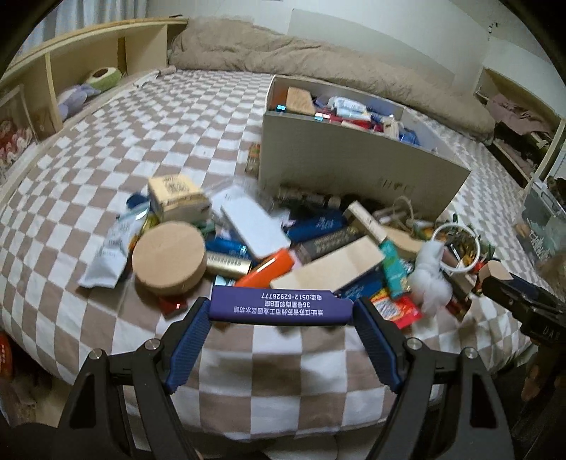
1. How much distance separates the camera from the orange lighter located at 265,272? In centimetres, please. Return JSON.
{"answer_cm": 17.1}
2. please estimate depth for the shoe box located at 354,163
In centimetres, please. Return JSON.
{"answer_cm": 22.9}
3. checking depth order, the pale wooden block located at 329,269 or the purple lighter located at 281,309 nearer the camera? Return JSON.
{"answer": "purple lighter"}
4. Tell me the distance between the camera and pixel 282,367. In centimetres, please. Return JSON.
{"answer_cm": 14.9}
5. i need the depth for pixel 405,218
In centimetres, please. Return JSON.
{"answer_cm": 26.4}
6. the round wooden disc located at 169,257 or the bed located at 106,156 nearer to camera
Return JSON.
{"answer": "round wooden disc"}
